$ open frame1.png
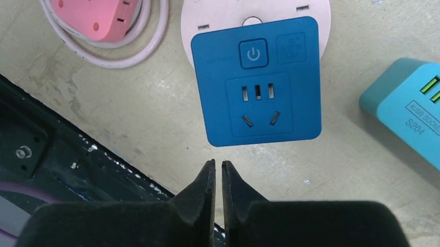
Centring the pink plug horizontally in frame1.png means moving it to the right.
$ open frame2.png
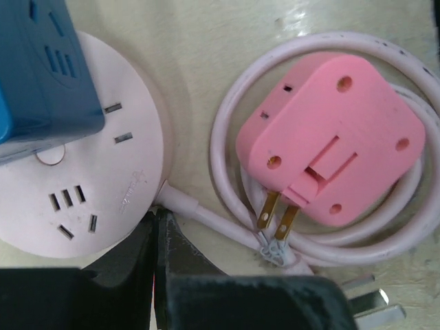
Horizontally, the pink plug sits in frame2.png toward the right.
